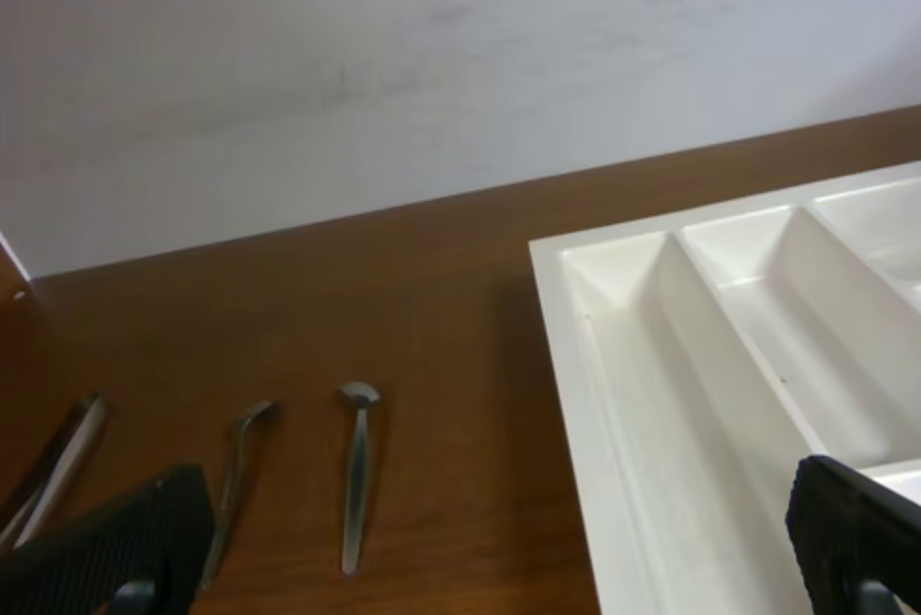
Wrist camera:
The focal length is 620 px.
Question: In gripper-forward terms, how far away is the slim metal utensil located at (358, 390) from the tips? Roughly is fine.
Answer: 25cm

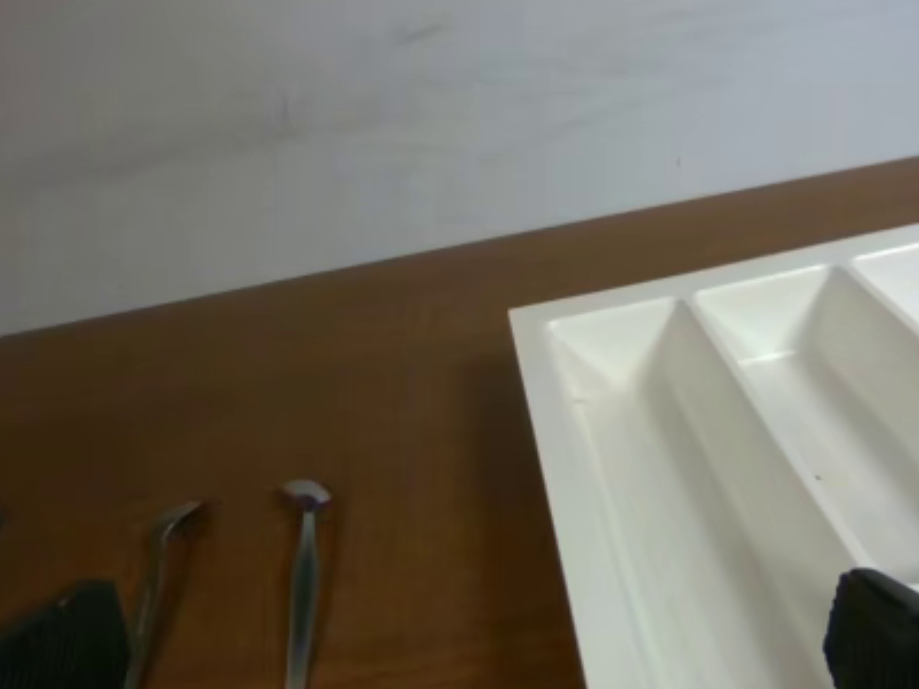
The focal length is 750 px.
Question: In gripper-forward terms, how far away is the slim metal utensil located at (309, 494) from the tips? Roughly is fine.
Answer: 24cm

